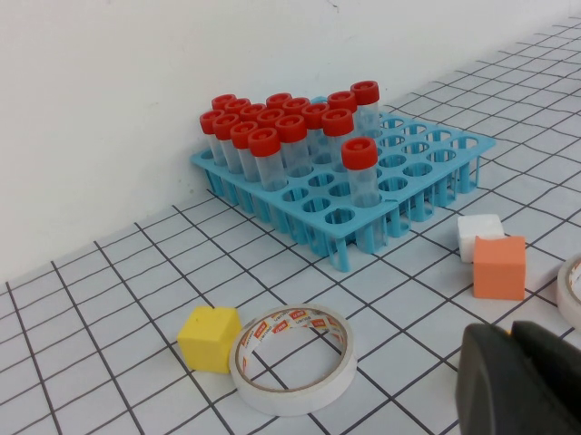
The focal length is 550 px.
I'd like the distance from the camera to the spot at pixel (209, 277). Give it in mm. Number only.
Answer:
521
For the spot at pixel (514, 317) and the spot at pixel (416, 168), which is farther from the camera?
Answer:
spot at pixel (416, 168)
What distance separates the spot at pixel (311, 261) from the spot at pixel (476, 232) in mm? Number only.
Answer:
148
